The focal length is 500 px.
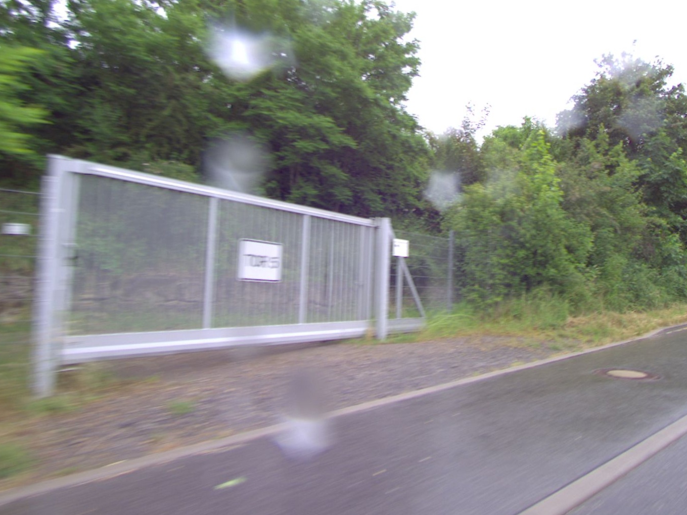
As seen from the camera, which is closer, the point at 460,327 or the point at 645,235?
the point at 460,327

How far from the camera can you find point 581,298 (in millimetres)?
10594

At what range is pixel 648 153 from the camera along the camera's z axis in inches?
623

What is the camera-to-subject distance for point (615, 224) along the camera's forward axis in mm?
12521

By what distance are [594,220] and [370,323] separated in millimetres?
6790

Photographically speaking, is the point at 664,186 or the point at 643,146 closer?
the point at 664,186

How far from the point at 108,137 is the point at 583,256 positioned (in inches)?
437

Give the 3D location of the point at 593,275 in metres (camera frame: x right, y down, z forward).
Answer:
(5.59, 0.39, 11.02)

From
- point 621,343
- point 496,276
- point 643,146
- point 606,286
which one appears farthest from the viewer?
point 643,146

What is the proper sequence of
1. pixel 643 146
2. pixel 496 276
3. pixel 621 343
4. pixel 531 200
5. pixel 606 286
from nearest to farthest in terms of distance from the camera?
pixel 621 343 → pixel 496 276 → pixel 606 286 → pixel 531 200 → pixel 643 146

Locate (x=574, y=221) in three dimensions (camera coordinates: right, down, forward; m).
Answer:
(5.19, -0.78, 11.12)

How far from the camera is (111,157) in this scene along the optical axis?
13556mm

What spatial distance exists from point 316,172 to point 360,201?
2.24m

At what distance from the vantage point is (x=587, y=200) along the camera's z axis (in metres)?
12.5

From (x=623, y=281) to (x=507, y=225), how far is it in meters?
3.49

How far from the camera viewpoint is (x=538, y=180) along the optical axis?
11279 millimetres

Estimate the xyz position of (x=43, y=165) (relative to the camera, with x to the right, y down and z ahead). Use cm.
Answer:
(-653, -193, 1115)

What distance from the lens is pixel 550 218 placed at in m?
11.2

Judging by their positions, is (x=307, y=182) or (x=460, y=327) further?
(x=307, y=182)

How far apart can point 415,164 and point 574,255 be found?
264 inches

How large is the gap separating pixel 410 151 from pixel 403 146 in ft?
1.21

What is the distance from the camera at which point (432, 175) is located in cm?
1887

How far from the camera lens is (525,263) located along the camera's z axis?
35.9 feet
